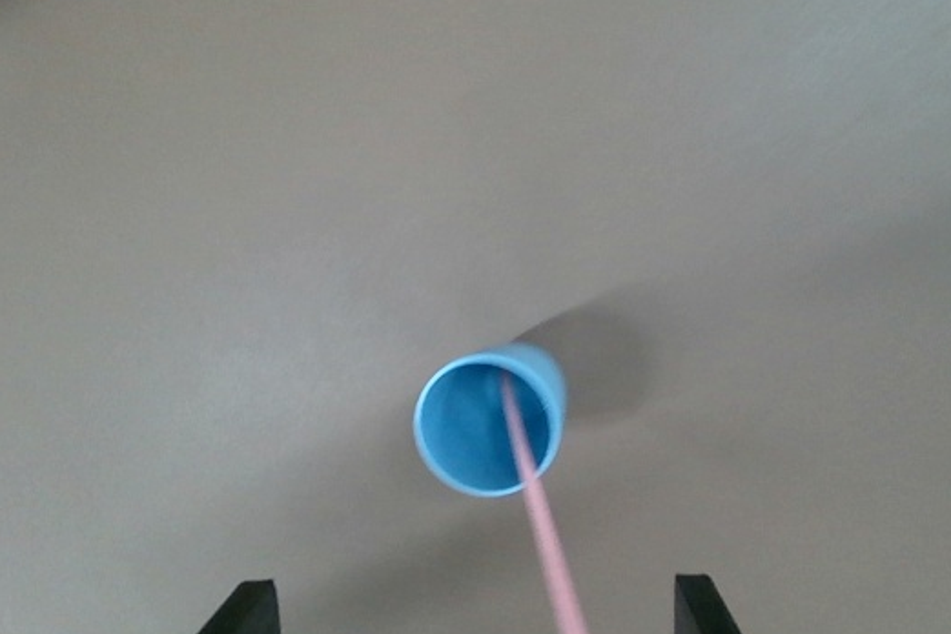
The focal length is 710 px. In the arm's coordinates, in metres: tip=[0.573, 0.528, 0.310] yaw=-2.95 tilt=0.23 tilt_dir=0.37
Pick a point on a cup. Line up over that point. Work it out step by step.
Cup: pixel (467, 425)
Where the gripper would land: (609, 352)
Gap right in the image ≈ -0.084 m
Gap up in the image ≈ -0.040 m
Image right, in the arm's axes = (cos(yaw), sin(yaw)) = (cos(-2.95), sin(-2.95)) = (-0.982, -0.190)
Image up, in the arm's axes = (-sin(yaw), cos(yaw)) = (0.190, -0.982)
Move = gap right · image right + gap up · image up = -0.084 · (-0.982, -0.190) + (-0.040) · (0.190, -0.982) = (0.075, 0.055) m
New position = tip + move = (0.573, 0.528) + (0.075, 0.055) = (0.648, 0.583) m
Length of the move = √(0.075² + 0.055²) = 0.093 m
Already lined up (within 0.02 m)? 0.093 ≥ 0.02, so no
